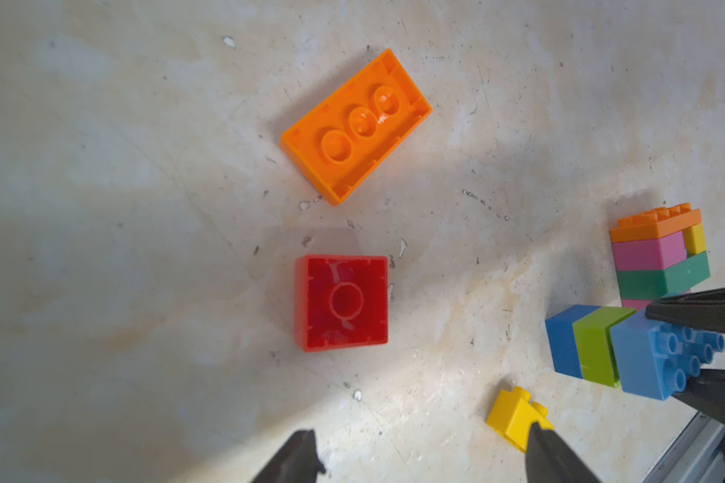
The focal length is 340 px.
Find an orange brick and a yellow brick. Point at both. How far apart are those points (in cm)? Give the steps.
Orange brick: at (339, 142), depth: about 14.0 cm
Yellow brick: at (513, 415), depth: about 17.1 cm
Gap across the image: about 14.2 cm
Depth gap = 17.1 - 14.0 = 3.1 cm
Straight-line distance = sqrt(gap across the image^2 + depth gap^2) = sqrt(14.2^2 + 3.1^2) = 14.5 cm
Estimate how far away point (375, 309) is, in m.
0.13
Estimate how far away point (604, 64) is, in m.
0.25
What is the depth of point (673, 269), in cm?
22.1
